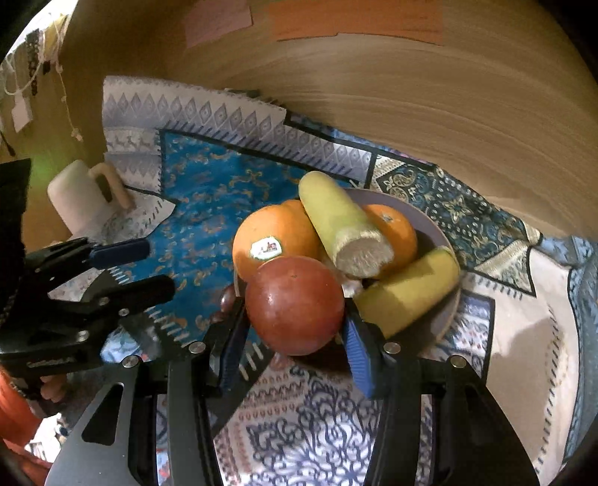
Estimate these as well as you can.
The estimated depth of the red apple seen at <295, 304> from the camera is 9.0 cm.
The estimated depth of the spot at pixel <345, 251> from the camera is 11.4 cm.
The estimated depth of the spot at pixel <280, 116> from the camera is 22.9 cm.
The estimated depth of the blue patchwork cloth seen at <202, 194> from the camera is 28.6 cm.
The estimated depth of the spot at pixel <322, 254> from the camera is 15.8 cm.
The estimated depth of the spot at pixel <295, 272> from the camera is 9.7 cm.
